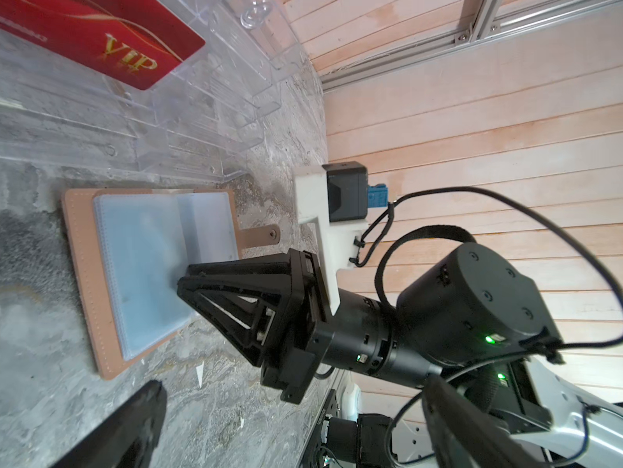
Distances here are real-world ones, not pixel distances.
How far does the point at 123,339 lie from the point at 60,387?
1.32 inches

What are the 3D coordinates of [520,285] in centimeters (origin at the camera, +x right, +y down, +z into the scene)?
(12.2, 2.8, 16.3)

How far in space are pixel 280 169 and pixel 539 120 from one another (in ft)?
2.101

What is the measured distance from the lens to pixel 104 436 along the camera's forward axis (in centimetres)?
6.3

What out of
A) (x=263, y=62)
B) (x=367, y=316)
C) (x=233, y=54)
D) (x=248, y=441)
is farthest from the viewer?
(x=263, y=62)

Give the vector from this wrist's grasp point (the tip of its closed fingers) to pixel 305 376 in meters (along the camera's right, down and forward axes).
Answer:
(0.003, 0.029, 0.063)

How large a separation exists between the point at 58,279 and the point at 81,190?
4.8 cm

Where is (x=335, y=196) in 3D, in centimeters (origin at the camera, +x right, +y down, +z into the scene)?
(1.3, -2.0, 15.2)

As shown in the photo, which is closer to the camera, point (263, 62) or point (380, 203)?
point (380, 203)

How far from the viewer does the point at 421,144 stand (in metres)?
0.723

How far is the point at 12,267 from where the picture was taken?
0.112 m

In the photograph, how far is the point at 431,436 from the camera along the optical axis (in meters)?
0.091

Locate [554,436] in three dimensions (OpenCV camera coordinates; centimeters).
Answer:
(18.6, 14.6, 21.3)

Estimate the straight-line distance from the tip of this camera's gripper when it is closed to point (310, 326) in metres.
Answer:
0.057

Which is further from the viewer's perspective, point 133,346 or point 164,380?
point 164,380

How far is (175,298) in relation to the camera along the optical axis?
190 millimetres

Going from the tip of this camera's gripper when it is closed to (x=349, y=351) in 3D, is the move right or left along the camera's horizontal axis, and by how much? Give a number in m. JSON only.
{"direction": "right", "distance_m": 0.031}

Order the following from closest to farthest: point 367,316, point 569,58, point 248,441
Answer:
point 367,316 < point 248,441 < point 569,58

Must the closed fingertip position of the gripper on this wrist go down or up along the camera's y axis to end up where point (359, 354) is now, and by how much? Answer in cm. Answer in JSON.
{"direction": "down", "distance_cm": 2.4}

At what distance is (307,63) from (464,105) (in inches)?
16.07

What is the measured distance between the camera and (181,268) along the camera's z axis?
20.3 centimetres

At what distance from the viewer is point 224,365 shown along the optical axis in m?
0.250

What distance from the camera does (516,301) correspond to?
0.154 metres

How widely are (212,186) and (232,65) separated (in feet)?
0.486

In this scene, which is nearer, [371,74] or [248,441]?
[248,441]

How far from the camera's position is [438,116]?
708 millimetres

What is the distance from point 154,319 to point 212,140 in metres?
0.167
